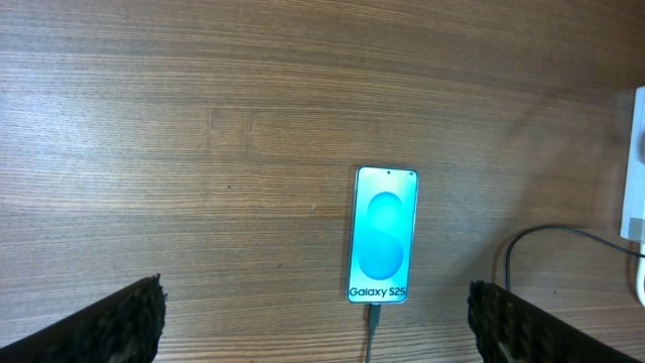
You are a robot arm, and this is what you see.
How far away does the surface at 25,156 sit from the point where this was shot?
Around 277mm
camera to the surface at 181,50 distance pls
Around 301mm
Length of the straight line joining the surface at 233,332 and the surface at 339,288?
Around 115mm
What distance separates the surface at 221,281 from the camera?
Around 320mm
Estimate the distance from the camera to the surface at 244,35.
Around 313mm
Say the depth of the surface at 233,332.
Around 325mm
